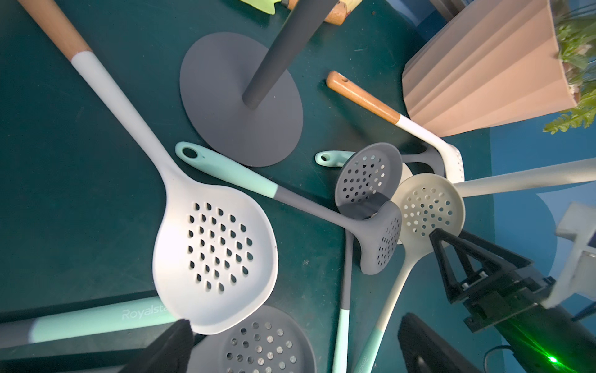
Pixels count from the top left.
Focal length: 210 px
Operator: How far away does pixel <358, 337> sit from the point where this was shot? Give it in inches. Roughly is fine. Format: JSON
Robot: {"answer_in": 12}
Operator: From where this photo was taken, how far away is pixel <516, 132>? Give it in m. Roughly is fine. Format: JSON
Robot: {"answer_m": 0.59}
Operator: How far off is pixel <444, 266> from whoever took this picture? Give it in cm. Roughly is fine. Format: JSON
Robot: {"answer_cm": 25}
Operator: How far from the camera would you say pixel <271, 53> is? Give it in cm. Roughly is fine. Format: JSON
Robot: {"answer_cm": 17}
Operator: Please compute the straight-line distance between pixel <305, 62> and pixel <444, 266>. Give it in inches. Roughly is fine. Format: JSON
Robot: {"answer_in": 12}
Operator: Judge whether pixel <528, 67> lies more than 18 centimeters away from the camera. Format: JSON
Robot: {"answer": true}
